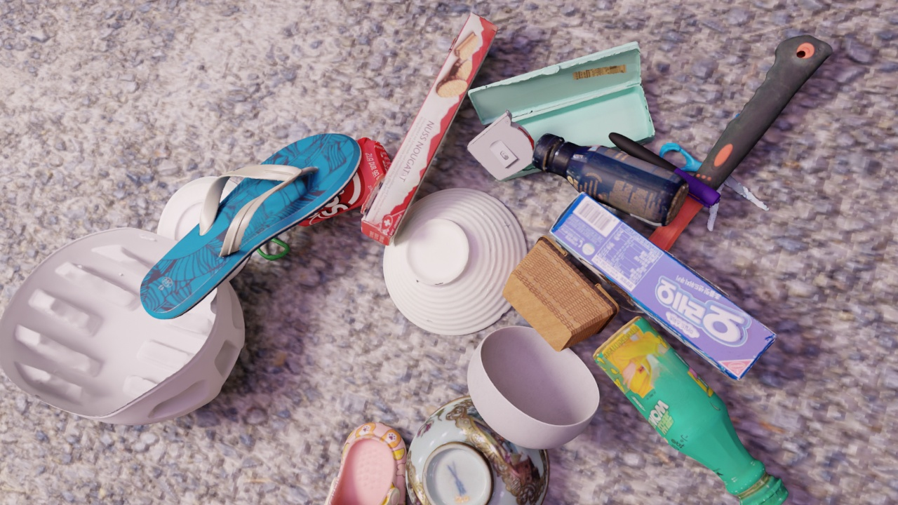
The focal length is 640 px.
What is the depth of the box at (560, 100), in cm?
71.1
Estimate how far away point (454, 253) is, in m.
0.695
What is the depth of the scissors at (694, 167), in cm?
68.5
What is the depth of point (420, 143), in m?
0.709
